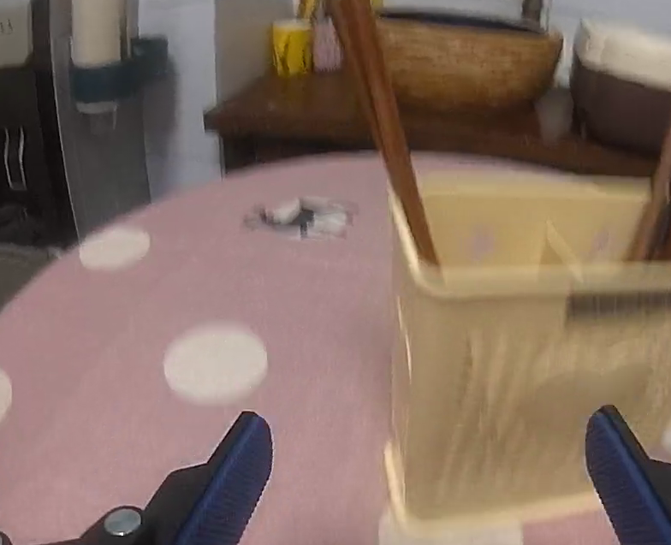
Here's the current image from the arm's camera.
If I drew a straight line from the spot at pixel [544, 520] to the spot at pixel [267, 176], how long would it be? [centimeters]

46.6

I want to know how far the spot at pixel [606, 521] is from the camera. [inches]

8.9

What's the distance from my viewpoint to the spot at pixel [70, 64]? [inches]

26.3

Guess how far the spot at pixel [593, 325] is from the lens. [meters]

0.156

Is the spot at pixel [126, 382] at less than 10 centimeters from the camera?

No.

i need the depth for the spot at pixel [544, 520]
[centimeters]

23.2

